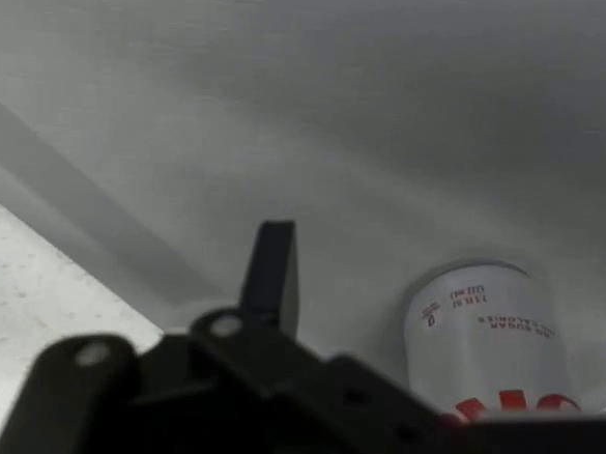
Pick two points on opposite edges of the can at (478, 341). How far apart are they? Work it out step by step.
True size ~ 5.3 cm
Endpoints: (406, 351), (559, 332)
Size in pixels = sqrt((559 - 406)**2 + (351 - 332)**2) = 154 px
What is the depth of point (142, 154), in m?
0.252
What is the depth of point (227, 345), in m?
0.107
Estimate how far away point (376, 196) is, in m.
0.263
